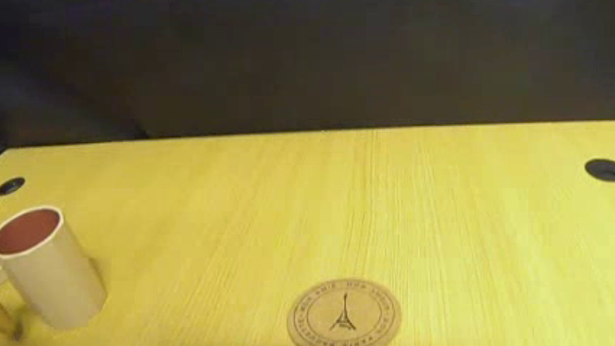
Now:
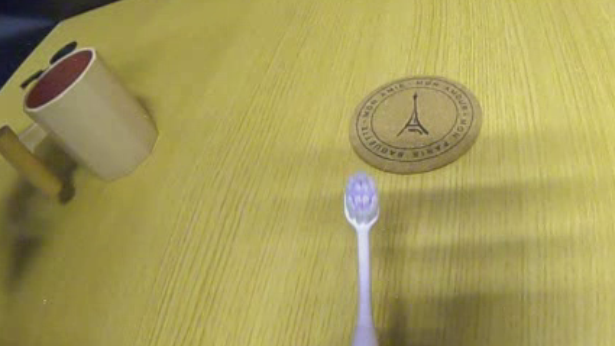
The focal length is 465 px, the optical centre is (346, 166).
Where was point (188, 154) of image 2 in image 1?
[135, 322]
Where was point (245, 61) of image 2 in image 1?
[190, 239]
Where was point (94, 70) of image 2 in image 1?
[58, 230]
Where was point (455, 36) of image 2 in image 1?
[381, 239]
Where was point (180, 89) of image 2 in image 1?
[127, 255]
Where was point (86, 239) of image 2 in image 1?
out of view
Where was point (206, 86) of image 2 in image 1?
[152, 257]
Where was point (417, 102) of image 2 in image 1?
[347, 301]
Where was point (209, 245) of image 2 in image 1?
out of view
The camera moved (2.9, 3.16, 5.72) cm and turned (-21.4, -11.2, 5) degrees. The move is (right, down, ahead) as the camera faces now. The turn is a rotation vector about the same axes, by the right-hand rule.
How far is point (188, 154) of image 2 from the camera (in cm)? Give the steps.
Match in image 1: (135, 322)
Lens distortion: too large to triangulate
Estimated depth ~ 36.7 cm
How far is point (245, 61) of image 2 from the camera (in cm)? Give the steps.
Match in image 1: (190, 239)
Lens distortion: too large to triangulate
Estimated depth ~ 43.5 cm
